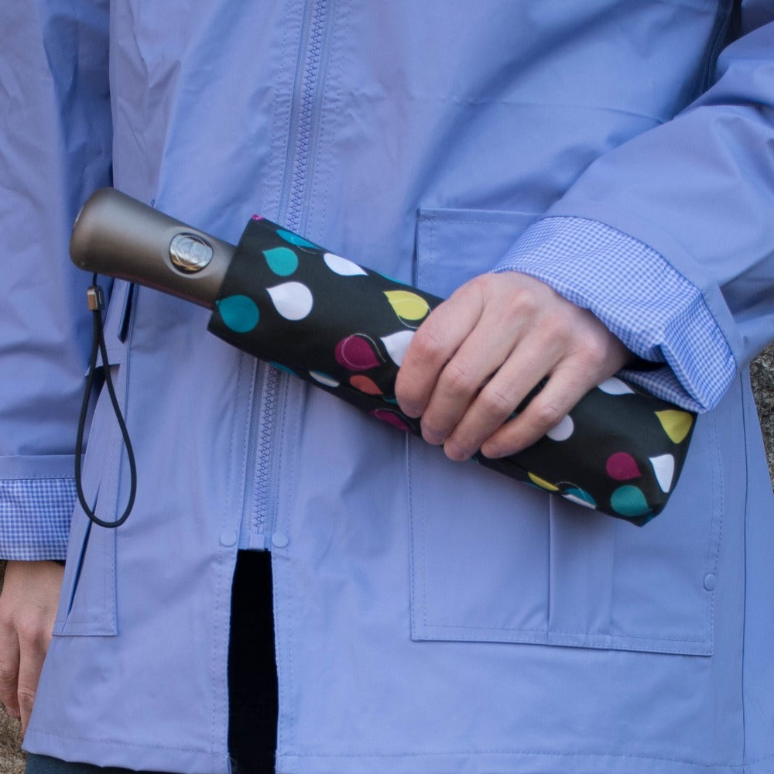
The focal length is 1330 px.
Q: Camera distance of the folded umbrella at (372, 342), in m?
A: 0.578 m, roughly.
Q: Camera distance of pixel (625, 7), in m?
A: 0.641 m, roughly.
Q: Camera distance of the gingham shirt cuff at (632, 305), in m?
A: 0.567 m, roughly.
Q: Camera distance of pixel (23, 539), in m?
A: 0.719 m, roughly.
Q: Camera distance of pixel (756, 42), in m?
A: 0.635 m, roughly.
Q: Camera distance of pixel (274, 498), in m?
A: 0.607 m, roughly.
